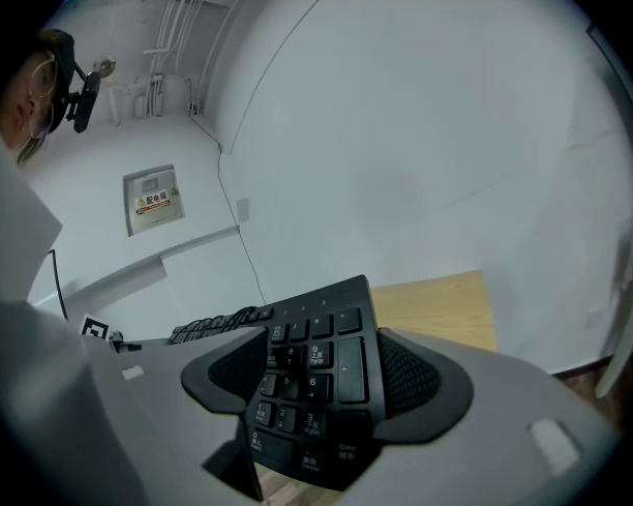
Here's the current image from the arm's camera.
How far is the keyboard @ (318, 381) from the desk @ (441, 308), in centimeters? Around 29.1 centimeters.
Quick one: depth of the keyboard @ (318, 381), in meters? Approximately 0.070 meters.
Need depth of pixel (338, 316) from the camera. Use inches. Roughly 3.8 inches from the viewpoint.
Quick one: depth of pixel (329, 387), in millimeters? I'd estimate 65 millimeters.
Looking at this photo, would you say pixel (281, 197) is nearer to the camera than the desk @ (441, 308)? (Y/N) N.
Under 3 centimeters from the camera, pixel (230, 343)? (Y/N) N.
